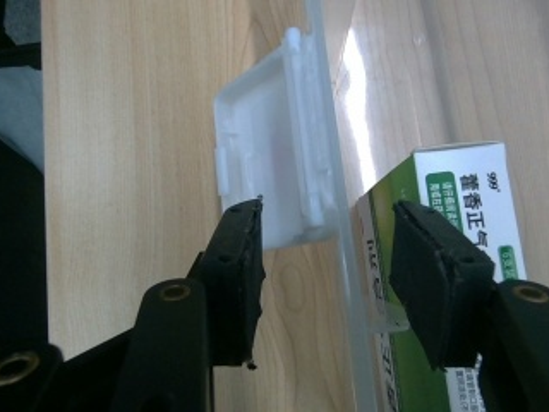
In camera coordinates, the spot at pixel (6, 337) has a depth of 25.8cm.
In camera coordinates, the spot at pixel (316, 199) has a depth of 10.5cm.
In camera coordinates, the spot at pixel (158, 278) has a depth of 20.2cm.
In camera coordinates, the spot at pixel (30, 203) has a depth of 28.4cm.
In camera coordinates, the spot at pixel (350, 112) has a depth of 21.0cm.
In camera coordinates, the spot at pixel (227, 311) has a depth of 7.4cm.
